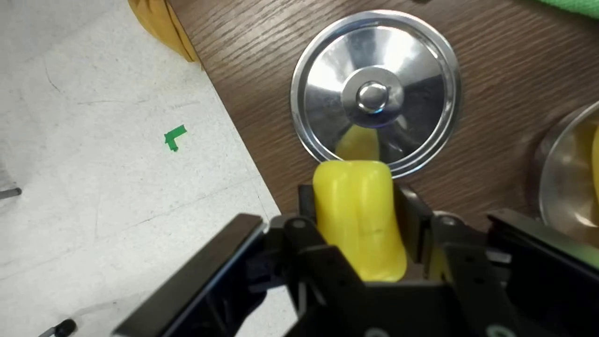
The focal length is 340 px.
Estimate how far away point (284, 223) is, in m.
0.127
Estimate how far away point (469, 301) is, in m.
0.079
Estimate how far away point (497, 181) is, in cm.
19.5
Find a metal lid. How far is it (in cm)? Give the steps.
Position in the image: (375, 83)
Opposite edges: (294, 72), (459, 108)
Apparent size = sqrt((459 - 294)^2 + (108 - 72)^2) = 169 px
Real size: about 9.5 cm
Distance from the camera = focal length * real size / apparent size = 340 * 9.5 / 169 = 19.1 cm
